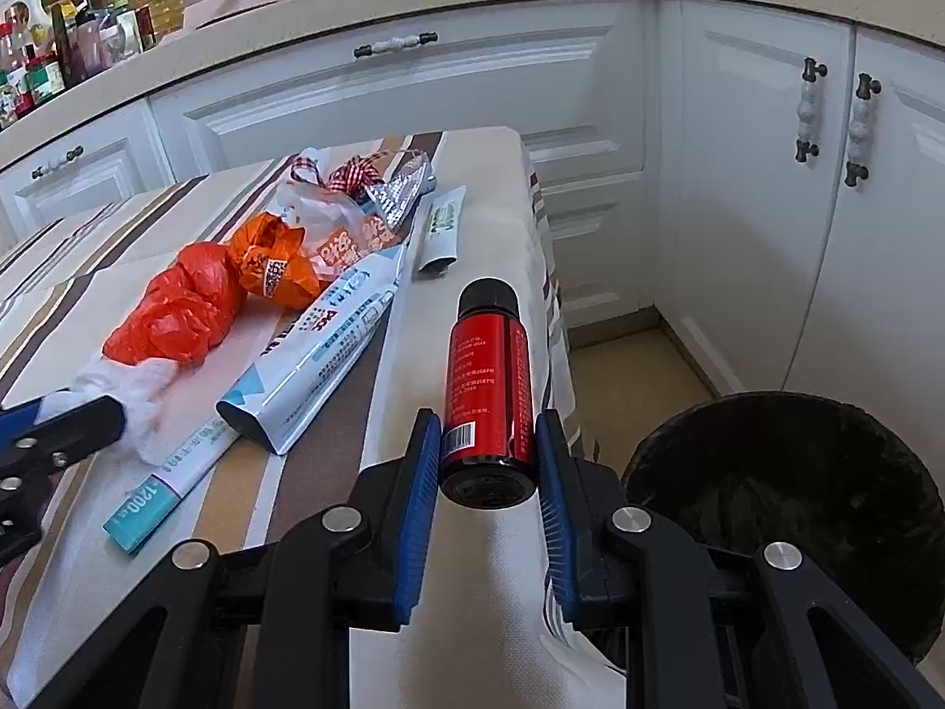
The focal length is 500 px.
- Would you mind estimating how wide the small red bottle is, in mm?
- 22 millimeters
- Calculate the distance from the small white tube at pixel (444, 229) to the black trash bin at pixel (797, 493).
(A) 385 millimeters
(B) 257 millimeters
- A
